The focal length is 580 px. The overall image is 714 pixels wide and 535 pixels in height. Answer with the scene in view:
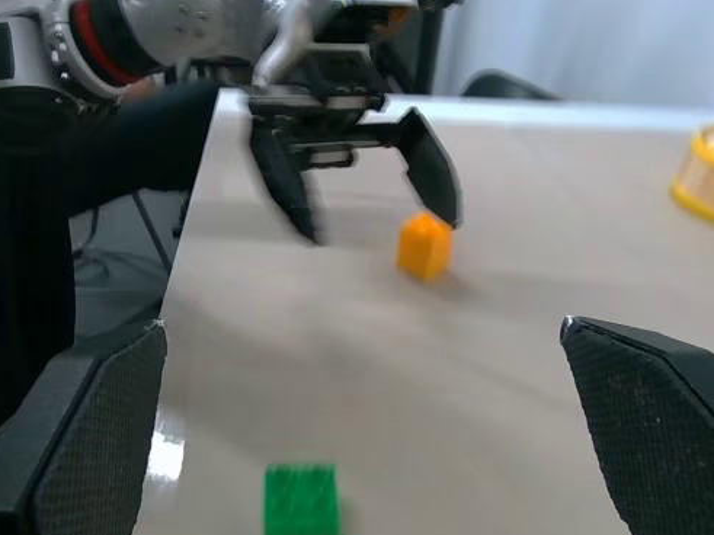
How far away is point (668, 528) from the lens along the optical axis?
0.076m

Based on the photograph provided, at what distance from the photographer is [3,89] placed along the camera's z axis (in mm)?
325

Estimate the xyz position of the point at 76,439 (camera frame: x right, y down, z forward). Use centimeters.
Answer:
(-3.1, 1.9, 6.1)

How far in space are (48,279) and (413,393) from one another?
2.329 feet

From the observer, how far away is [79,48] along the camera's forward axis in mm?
340

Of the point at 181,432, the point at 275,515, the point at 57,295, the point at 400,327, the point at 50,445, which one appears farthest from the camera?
the point at 57,295

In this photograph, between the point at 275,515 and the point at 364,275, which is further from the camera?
the point at 364,275

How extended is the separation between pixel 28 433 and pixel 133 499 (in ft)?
0.086

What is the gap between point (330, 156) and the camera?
35.0 centimetres

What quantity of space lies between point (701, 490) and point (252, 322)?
0.325 metres

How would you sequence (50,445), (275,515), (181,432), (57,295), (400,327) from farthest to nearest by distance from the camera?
1. (57,295)
2. (400,327)
3. (181,432)
4. (275,515)
5. (50,445)

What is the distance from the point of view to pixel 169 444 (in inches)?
11.21

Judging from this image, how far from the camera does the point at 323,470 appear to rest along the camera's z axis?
9.08 inches

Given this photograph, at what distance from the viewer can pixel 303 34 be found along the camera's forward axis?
0.946ft

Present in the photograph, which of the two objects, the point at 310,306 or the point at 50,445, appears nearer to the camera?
the point at 50,445

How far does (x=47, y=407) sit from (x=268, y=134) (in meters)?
0.254

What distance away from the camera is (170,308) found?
37.8 centimetres

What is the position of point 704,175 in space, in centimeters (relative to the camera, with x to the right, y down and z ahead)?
(32.9, -8.8, 57.4)

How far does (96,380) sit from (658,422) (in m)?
0.073

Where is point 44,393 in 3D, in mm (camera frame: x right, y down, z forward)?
(-38, 15, 67)

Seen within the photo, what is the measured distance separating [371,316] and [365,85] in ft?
0.516

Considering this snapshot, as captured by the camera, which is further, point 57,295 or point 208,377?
point 57,295

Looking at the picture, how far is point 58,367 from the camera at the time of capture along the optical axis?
0.072 m
